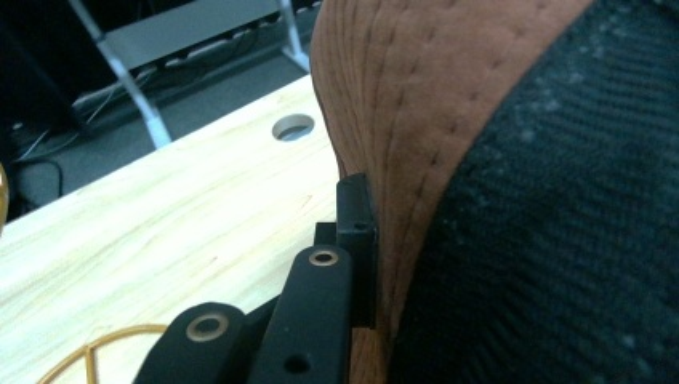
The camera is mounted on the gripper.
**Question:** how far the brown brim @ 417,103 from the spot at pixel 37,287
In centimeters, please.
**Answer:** 38.2 cm

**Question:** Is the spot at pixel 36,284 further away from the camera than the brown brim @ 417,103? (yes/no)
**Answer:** yes

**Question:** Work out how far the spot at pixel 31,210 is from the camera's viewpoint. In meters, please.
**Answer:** 1.300 m

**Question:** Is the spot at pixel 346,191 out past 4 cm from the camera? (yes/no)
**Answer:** yes

